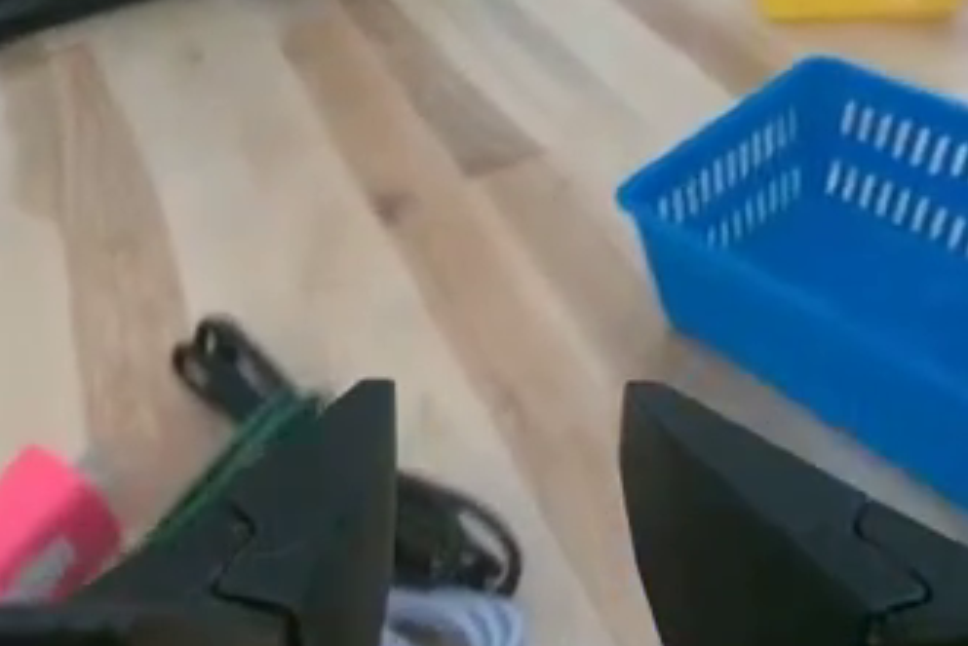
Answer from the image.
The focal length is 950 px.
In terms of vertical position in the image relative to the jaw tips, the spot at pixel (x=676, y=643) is further down.
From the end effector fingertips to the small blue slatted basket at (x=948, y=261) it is 11.4 in.
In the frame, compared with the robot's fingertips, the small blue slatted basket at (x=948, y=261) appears higher.
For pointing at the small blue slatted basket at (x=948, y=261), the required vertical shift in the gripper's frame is down.
